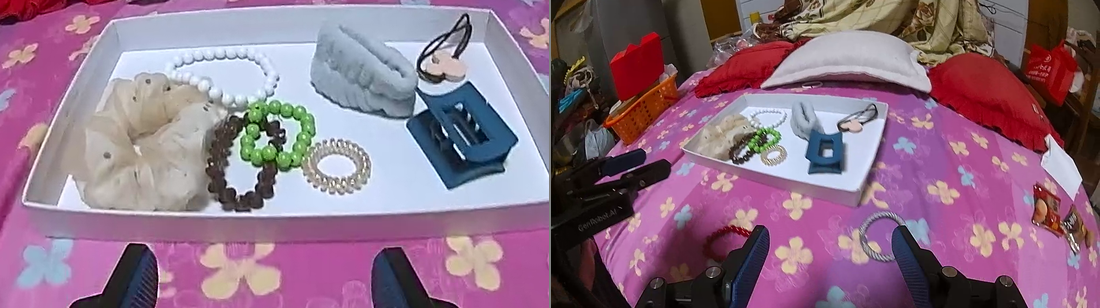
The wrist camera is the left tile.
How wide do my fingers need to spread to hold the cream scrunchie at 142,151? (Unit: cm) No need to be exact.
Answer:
8 cm
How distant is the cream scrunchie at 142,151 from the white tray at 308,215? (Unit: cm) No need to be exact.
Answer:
11 cm
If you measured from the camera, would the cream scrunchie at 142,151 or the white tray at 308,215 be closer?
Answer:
the white tray
